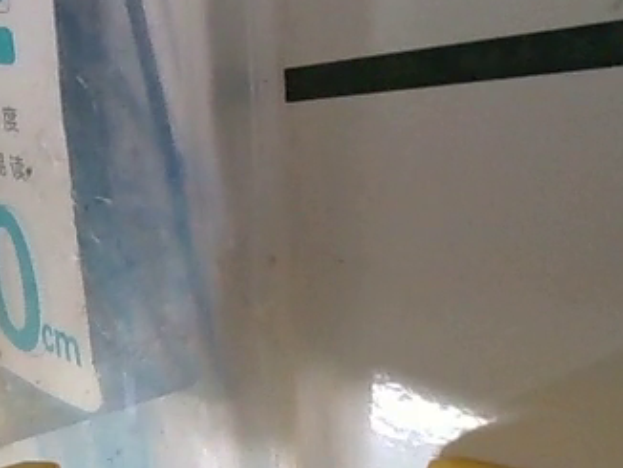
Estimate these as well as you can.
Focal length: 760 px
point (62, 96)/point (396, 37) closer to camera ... point (396, 37)
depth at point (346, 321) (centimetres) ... 9.4
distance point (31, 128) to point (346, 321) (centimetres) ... 5.3
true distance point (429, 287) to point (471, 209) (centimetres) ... 1.1
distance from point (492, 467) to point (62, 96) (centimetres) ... 7.2
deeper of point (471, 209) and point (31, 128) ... point (31, 128)
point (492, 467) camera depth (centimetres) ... 8.7
